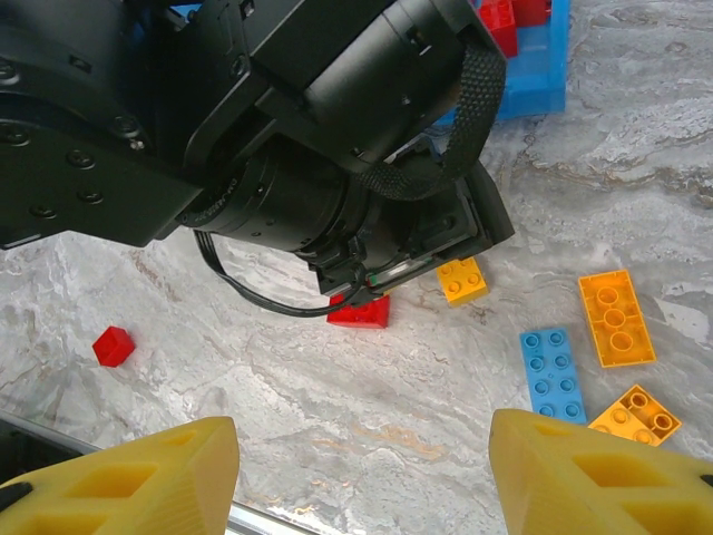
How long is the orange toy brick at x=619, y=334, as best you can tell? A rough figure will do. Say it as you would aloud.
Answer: six centimetres
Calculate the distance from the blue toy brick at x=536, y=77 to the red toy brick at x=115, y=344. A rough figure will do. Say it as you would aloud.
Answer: forty-eight centimetres
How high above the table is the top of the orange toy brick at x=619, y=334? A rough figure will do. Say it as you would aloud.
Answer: two centimetres
